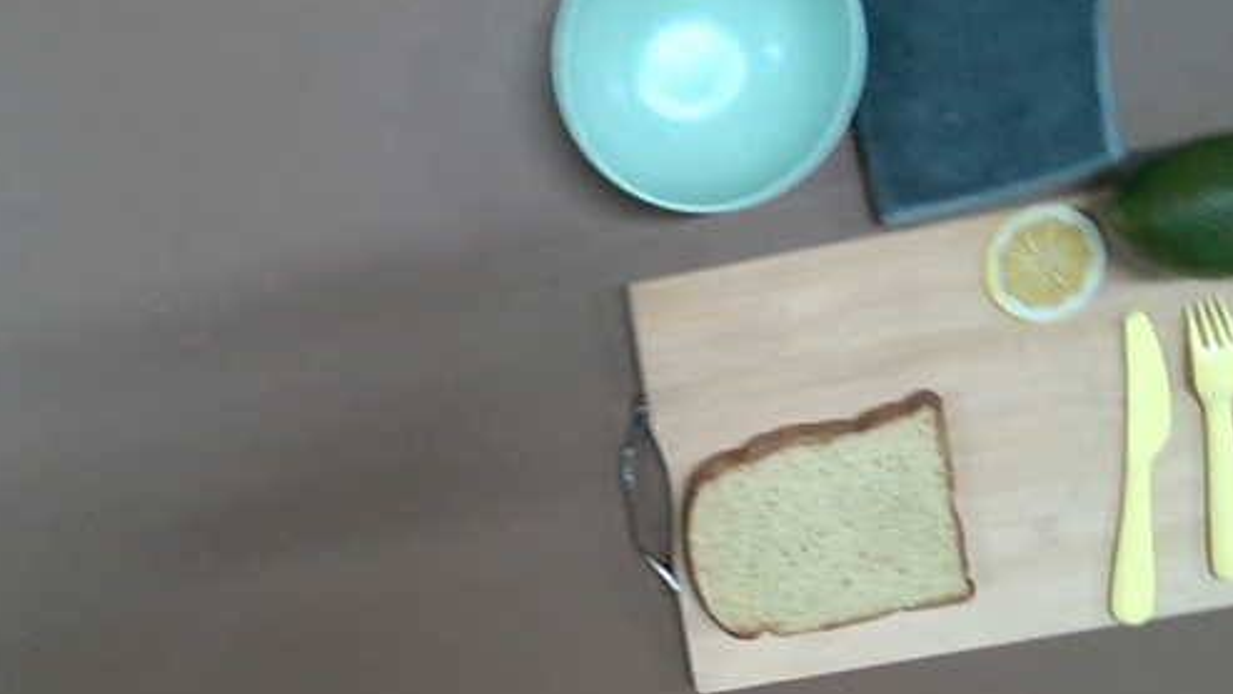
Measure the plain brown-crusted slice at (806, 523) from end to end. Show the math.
Physical size ~ 14.1 cm
Edges: (686, 548), (953, 493)
Size in pixels = sqrt((953 - 686)**2 + (548 - 493)**2) = 273 px
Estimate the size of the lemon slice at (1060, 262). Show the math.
Physical size ~ 6.0 cm
Edges: (984, 262), (1104, 262)
Size in pixels = 1104 - 984 = 120 px
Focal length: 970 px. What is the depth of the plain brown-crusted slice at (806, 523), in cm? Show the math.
Distance from the camera = focal length * physical size / size in pixels = 970 * 14.1 / 273 = 50.1 cm
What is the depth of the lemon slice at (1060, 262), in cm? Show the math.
Distance from the camera = focal length * physical size / size in pixels = 970 * 6.0 / 120 = 48.5 cm
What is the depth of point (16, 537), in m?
0.537
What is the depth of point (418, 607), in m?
0.544
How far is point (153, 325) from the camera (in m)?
0.505
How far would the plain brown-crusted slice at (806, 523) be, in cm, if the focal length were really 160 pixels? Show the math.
Distance from the camera = focal length * physical size / size in pixels = 160 * 14.1 / 273 = 8.3 cm
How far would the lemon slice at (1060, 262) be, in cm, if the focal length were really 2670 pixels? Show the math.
Distance from the camera = focal length * physical size / size in pixels = 2670 * 6.0 / 120 = 133.5 cm
